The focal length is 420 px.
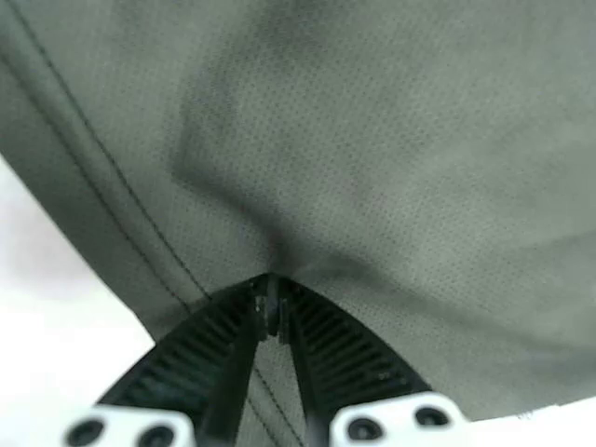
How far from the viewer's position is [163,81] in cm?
10.5

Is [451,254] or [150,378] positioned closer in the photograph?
[150,378]

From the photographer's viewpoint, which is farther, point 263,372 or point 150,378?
point 263,372

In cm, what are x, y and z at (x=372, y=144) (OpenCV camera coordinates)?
(2.0, -2.1, 11.1)

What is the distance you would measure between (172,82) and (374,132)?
0.05 metres

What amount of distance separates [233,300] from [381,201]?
0.05 meters

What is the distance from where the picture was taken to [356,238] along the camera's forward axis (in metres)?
0.12

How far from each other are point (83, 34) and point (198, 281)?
7.1 cm

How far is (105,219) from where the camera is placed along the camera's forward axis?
0.12m

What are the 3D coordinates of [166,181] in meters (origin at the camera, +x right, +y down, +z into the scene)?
(-0.036, -0.012, 0.114)

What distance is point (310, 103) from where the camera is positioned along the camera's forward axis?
106 millimetres

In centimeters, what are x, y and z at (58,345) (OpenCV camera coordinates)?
(-7.8, 4.0, 13.7)

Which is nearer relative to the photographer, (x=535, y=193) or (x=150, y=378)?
(x=150, y=378)

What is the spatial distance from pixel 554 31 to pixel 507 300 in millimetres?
79

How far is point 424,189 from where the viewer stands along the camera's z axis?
0.388ft

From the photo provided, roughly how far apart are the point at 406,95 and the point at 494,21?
3.0cm

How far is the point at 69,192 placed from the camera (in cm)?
11.3

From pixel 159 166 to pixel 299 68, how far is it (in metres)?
0.04

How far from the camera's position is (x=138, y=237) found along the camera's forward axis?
119 mm

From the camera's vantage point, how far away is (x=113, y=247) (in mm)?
120

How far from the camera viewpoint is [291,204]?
11.3 centimetres
